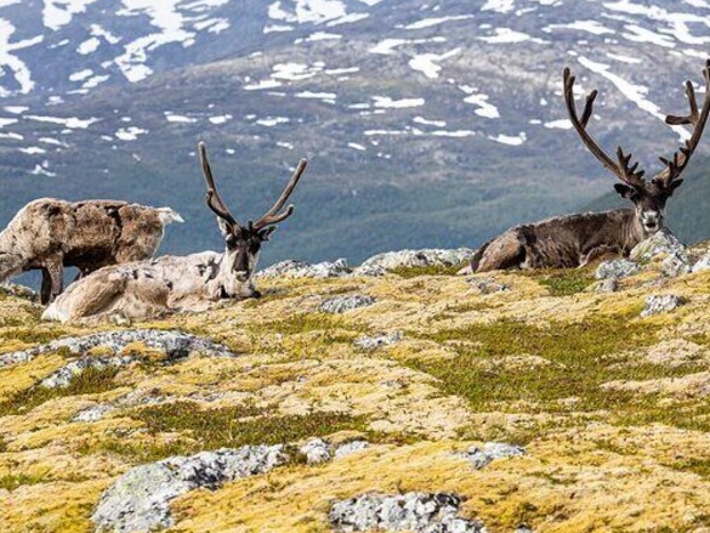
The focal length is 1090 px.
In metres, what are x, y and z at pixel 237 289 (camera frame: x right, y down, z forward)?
(-4.20, 0.82, 39.25)

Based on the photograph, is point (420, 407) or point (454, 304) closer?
point (420, 407)

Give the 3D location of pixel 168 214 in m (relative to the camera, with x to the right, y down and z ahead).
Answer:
(-7.99, -2.23, 47.06)

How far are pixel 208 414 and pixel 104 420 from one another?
2082 millimetres

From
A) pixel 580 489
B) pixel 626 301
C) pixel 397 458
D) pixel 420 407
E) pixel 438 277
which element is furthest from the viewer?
pixel 438 277

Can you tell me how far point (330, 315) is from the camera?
35223 millimetres

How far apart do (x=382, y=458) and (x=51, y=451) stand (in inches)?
263

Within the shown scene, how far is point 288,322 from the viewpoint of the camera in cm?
3408

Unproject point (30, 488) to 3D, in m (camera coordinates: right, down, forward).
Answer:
(-5.18, 3.55, 17.70)

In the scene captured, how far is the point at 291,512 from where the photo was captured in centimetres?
1523

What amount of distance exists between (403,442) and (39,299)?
3105 cm

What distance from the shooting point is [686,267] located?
118ft

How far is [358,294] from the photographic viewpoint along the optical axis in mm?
38062

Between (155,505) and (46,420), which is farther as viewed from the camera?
(46,420)

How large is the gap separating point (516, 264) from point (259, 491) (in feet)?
92.7

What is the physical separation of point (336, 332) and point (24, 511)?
15.6 meters

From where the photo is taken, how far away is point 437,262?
50.7 m

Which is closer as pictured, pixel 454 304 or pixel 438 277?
pixel 454 304

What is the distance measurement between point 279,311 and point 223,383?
1106 cm

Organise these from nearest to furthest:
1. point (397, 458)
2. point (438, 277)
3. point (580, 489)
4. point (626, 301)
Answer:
1. point (580, 489)
2. point (397, 458)
3. point (626, 301)
4. point (438, 277)

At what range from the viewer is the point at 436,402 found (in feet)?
71.8

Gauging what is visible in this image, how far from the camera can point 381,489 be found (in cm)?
1533

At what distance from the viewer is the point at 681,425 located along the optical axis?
18.6m
